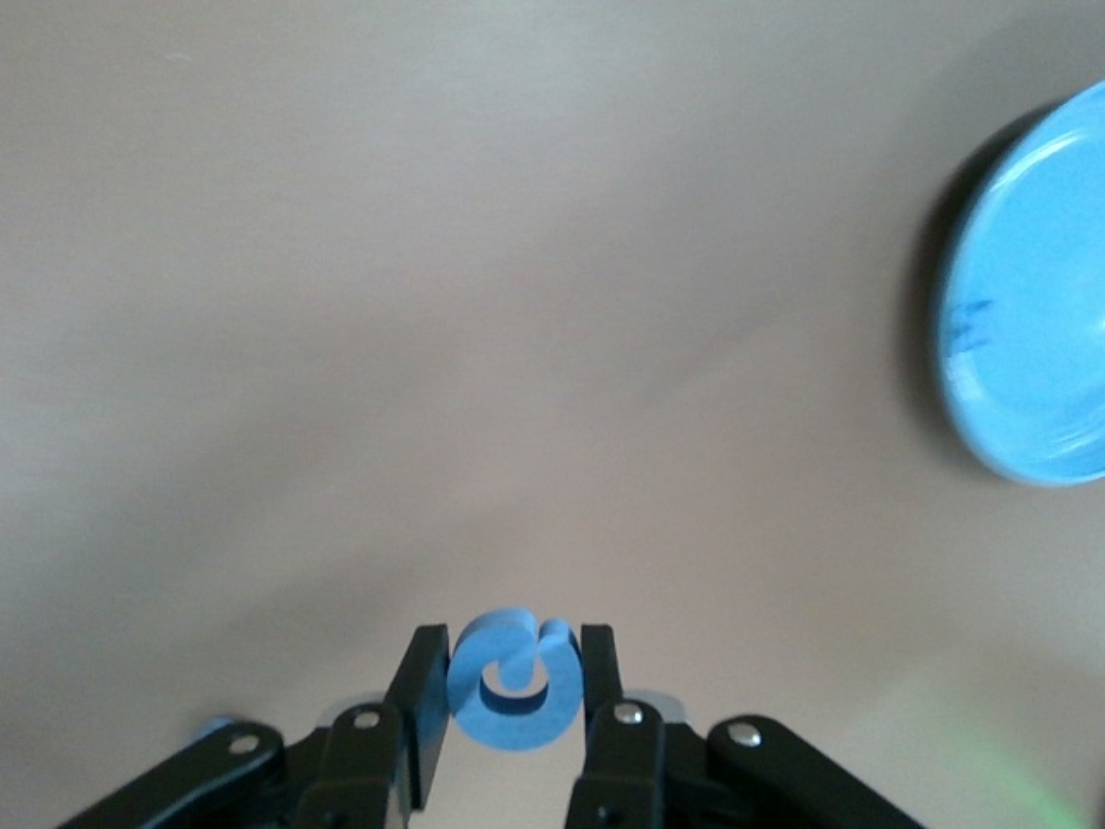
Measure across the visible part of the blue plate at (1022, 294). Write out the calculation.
Real size ≈ 16.5 cm
Edge pixels: (1020, 142), (1020, 480)
Apparent size = 480 - 142 = 338 px
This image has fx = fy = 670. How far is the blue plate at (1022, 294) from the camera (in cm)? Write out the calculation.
Depth = focal length × real size / apparent size = 670 × 16.5 / 338 = 32.7 cm
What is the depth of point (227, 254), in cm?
24.0
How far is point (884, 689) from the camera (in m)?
0.39
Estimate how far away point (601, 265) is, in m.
0.28
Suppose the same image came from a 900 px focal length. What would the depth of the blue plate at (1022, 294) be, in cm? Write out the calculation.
Depth = focal length × real size / apparent size = 900 × 16.5 / 338 = 43.9 cm
